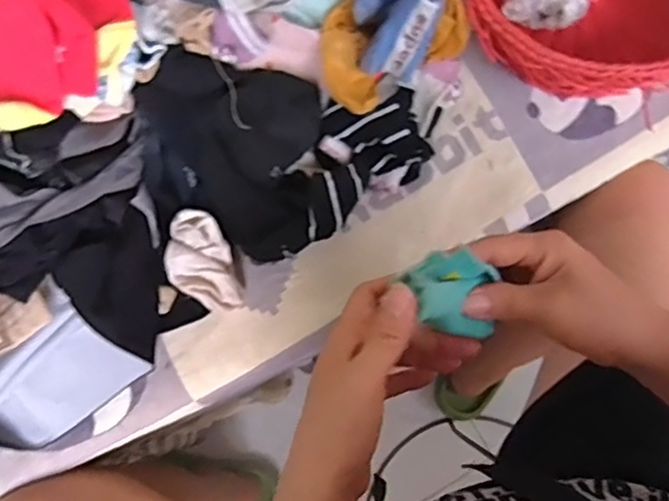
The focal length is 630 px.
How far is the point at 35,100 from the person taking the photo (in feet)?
1.493

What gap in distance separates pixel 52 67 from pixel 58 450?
330 millimetres

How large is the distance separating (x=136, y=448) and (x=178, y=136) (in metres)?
0.380

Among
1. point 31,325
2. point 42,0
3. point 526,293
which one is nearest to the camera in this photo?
point 526,293

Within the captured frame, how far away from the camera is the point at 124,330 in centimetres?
53.5

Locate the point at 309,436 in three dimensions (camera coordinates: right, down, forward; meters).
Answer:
(-0.013, 0.099, 0.343)

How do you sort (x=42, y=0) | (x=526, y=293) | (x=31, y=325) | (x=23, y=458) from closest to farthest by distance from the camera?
(x=526, y=293) → (x=42, y=0) → (x=31, y=325) → (x=23, y=458)

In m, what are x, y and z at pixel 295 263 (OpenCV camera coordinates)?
(-0.036, 0.011, 0.600)

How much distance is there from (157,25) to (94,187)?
138mm

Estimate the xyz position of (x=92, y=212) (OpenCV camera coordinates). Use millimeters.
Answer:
(-192, -30, 511)

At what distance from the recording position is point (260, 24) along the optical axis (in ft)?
1.761

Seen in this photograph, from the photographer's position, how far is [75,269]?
0.523 metres

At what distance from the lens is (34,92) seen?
45.5 cm

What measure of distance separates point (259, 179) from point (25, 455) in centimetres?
31.4

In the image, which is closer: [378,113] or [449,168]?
[378,113]

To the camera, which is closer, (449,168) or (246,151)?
(246,151)

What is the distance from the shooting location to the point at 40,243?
0.505m

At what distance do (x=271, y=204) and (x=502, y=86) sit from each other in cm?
26.1

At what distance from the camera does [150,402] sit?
0.589m

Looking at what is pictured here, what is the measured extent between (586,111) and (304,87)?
0.282 m

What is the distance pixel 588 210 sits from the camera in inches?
24.75

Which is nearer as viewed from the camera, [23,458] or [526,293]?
[526,293]

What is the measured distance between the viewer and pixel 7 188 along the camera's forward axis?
0.471 m
